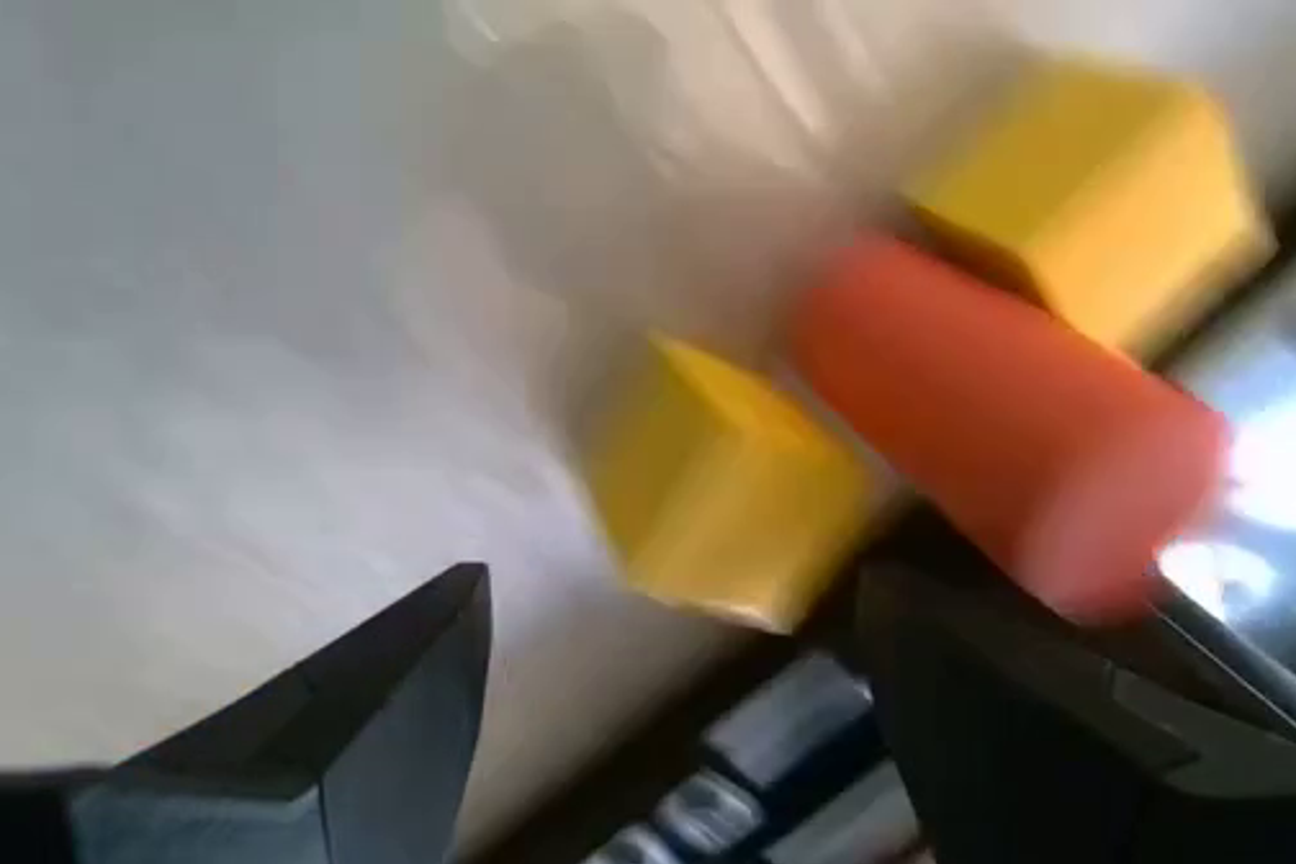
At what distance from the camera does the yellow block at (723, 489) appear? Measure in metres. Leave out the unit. 0.12
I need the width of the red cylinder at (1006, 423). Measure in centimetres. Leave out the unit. 3
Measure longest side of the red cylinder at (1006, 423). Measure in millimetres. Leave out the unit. 64
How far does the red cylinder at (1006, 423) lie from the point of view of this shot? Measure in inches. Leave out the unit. 4
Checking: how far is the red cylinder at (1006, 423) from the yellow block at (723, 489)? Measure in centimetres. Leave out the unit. 4
